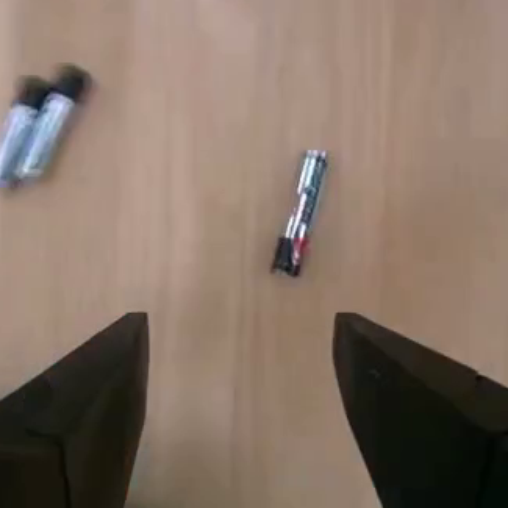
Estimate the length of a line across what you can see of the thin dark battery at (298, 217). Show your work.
Real span ≈ 4.4 cm
Edge pixels: (284, 272), (317, 150)
Span in the image = √((317 - 284)² + (272 - 150)²) = 126 px
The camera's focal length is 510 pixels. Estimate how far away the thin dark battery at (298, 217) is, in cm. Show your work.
Depth = focal length × real span / span in the image = 510 × 4.4 / 126 = 17.8 cm
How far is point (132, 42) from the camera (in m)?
0.189
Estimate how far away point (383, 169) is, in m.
0.176
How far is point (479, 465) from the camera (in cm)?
6.1
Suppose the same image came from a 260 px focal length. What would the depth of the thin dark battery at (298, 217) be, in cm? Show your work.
Depth = focal length × real span / span in the image = 260 × 4.4 / 126 = 9.1 cm
